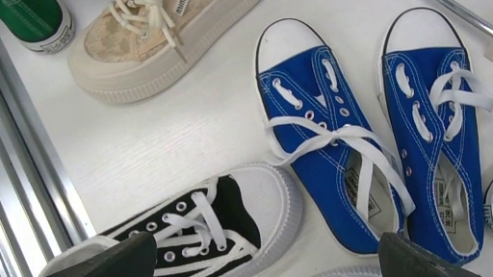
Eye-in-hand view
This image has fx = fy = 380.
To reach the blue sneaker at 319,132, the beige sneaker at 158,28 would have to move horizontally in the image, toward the right.
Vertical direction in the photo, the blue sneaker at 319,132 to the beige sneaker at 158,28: up.
